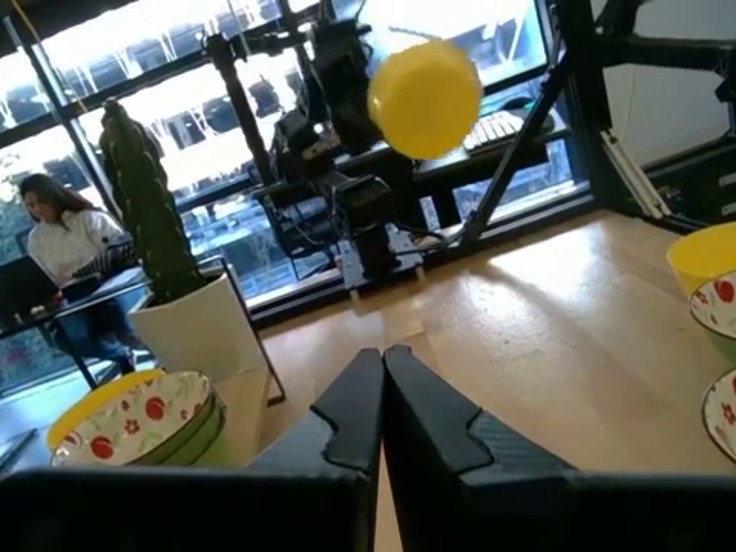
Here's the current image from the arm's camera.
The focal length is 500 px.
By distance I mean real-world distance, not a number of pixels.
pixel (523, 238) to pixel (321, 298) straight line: 325 mm
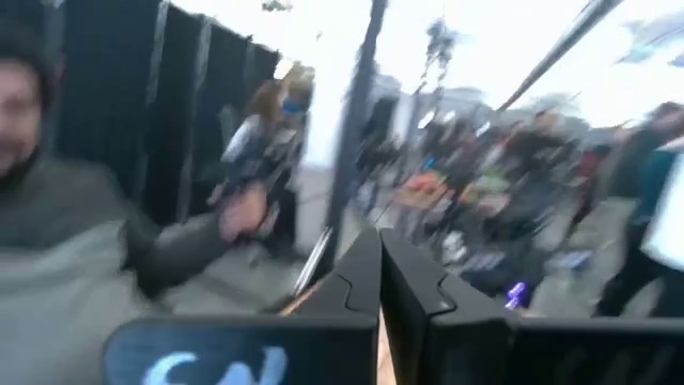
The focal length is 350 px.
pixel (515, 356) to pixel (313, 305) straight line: 34 mm
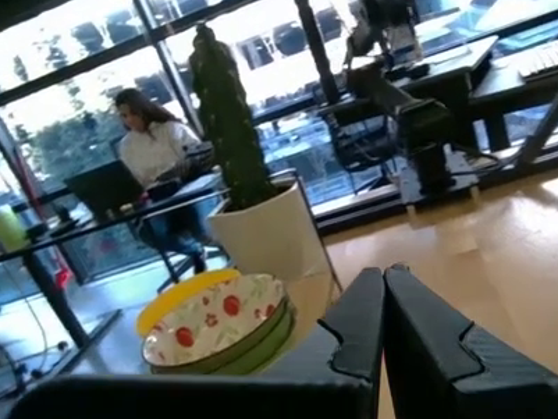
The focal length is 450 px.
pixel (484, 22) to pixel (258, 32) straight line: 1585 mm
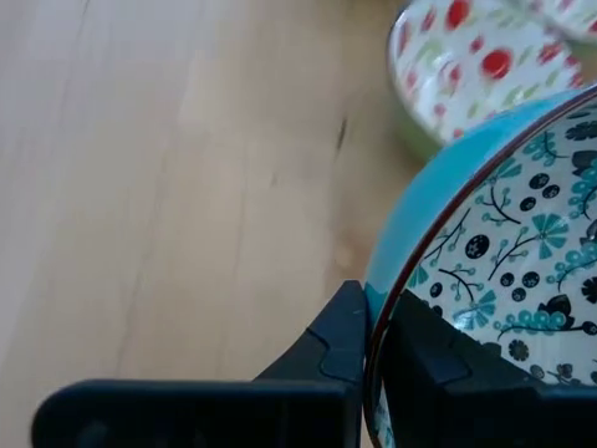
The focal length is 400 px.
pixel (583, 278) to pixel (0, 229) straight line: 250 mm
